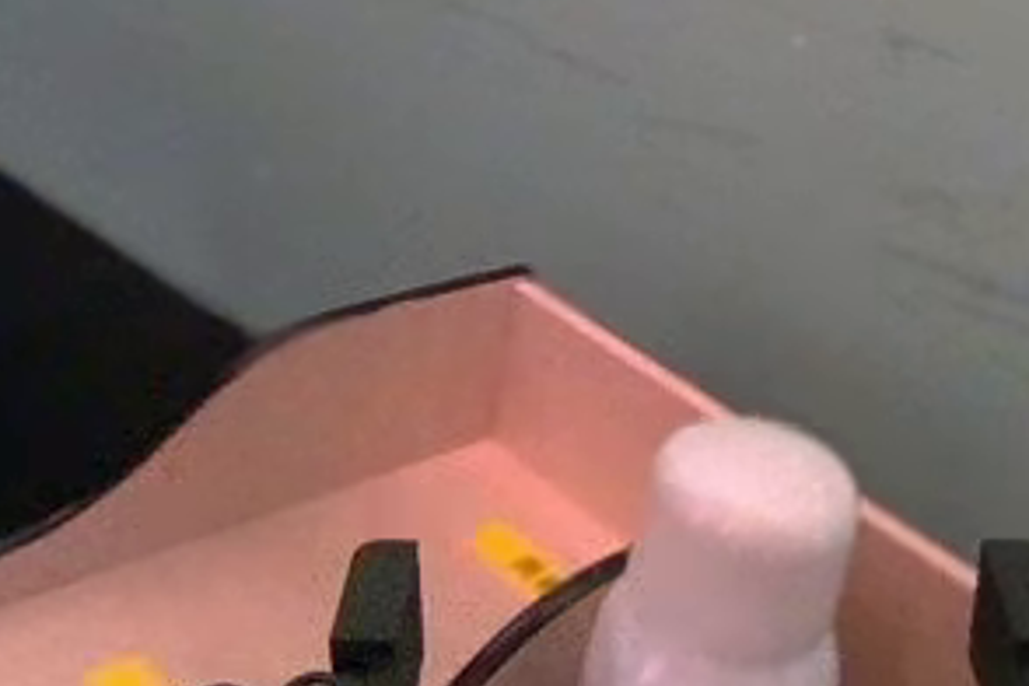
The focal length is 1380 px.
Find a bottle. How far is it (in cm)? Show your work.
Location: (708, 670)
Edges: (593, 635), (833, 683)
Size in pixels = sqrt((833 - 593)^2 + (683 - 635)^2) = 245 px
Real size: about 4.1 cm
Distance from the camera = focal length * real size / size in pixels = 1380 * 4.1 / 245 = 23.1 cm
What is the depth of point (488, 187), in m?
0.51
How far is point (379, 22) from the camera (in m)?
0.53
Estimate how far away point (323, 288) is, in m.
0.58
